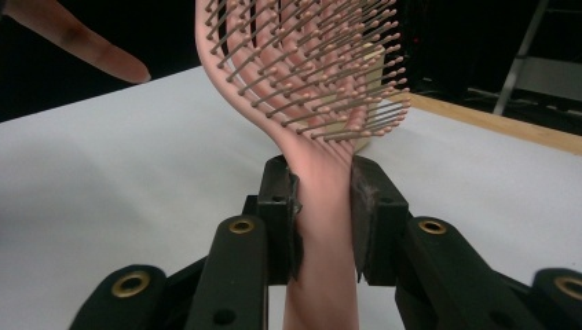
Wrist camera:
**Question:** Which one is farther, camera-wise: the point at (578, 99) or the point at (544, 246)? Tell me briefly.
**Answer:** Looks like the point at (578, 99).

**Question:** Which one is farther, camera-wise: the point at (153, 98) or the point at (434, 201)? Tell me briefly.
**Answer:** Looks like the point at (153, 98).

**Question:** Which one is farther, camera-wise: the point at (22, 296) or the point at (114, 180)? Tell me briefly.
**Answer:** Looks like the point at (114, 180).

**Question:** what depth is the point at (171, 194) at
Answer in millimetres. Tell me briefly.
**Answer:** 289 mm from the camera.

**Question:** What's the length of the vector from the point at (153, 98) to the point at (544, 246) in millimetres? Tell me briefly.
**Answer:** About 517 mm apart.

**Question:** how far the point at (114, 180) from the point at (578, 99)
Answer in millimetres. Answer in a sentence.
**Answer:** I get 1752 mm.

